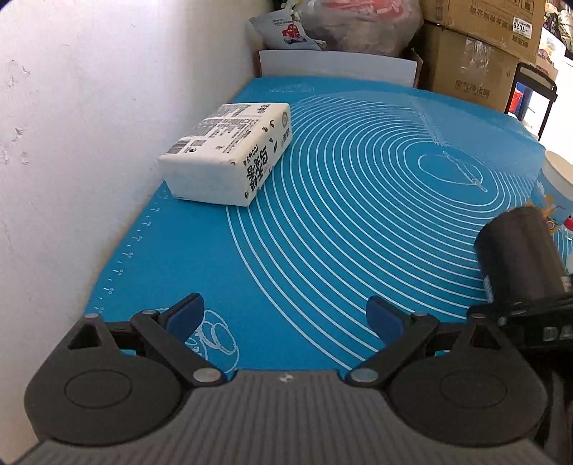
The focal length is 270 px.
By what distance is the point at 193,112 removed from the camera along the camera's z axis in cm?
32.6

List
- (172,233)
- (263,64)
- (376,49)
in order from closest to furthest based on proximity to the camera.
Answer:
1. (172,233)
2. (376,49)
3. (263,64)

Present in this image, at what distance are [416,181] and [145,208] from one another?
0.283 meters

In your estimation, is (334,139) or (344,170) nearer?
(344,170)

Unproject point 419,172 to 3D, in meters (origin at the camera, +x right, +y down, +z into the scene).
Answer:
(0.146, -0.068, 0.265)

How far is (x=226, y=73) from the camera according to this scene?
15.68 inches

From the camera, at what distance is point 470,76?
0.455 metres

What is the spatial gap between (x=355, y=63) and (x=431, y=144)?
0.299 m

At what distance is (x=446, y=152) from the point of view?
0.297m

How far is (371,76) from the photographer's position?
48.6 centimetres

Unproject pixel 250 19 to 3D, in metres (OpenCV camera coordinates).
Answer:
(-0.078, -0.460, 0.431)

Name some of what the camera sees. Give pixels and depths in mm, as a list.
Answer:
- white wall (89,125): 159 mm
- white tissue pack (229,152): 200 mm

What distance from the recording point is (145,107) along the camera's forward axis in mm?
225

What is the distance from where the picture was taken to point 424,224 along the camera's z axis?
0.702 feet

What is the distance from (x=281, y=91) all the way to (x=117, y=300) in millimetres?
436

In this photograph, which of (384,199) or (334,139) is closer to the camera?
(384,199)

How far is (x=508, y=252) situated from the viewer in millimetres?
124

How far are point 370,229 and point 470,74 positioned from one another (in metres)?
0.596
